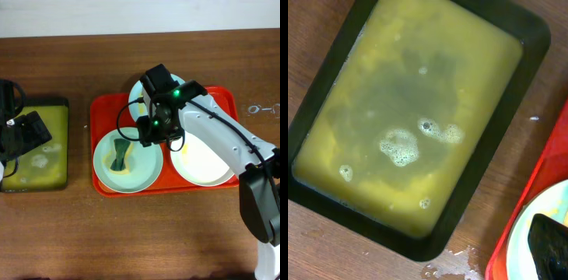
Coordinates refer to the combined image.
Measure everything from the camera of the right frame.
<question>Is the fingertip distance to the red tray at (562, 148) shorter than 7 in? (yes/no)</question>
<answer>No</answer>
